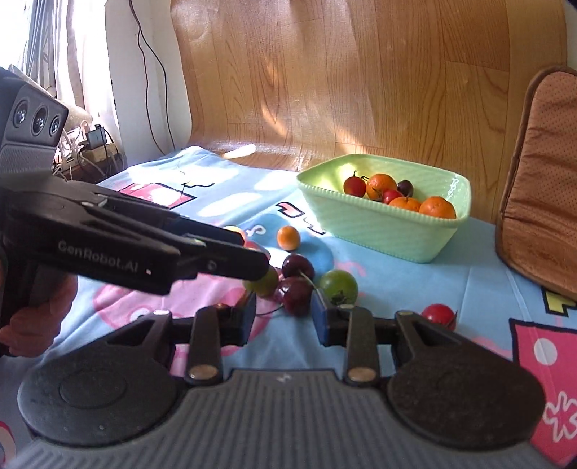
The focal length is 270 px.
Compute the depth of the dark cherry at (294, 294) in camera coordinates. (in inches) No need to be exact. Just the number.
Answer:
7
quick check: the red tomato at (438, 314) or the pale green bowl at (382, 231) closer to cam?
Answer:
red tomato
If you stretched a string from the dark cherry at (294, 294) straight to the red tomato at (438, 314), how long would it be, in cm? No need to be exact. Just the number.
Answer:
10
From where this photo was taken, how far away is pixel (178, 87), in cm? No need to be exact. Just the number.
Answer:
61
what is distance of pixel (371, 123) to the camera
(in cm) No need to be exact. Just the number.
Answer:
37
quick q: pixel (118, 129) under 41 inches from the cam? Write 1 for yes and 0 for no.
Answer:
1
